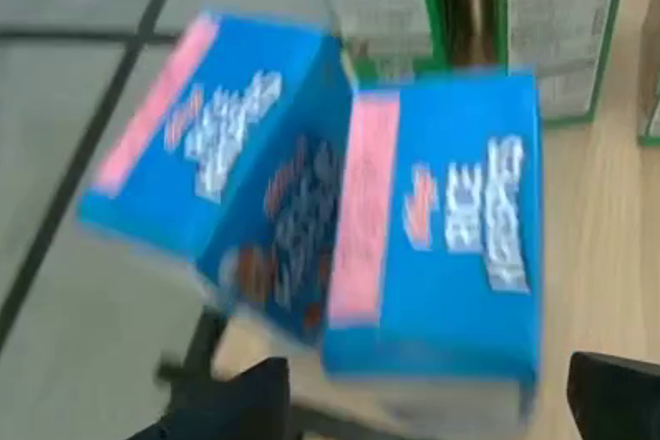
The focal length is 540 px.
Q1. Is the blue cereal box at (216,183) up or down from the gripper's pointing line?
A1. Up.

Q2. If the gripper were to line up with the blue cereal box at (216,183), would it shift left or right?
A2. Left.

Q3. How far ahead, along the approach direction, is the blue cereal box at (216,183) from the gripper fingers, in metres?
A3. About 0.036 metres.

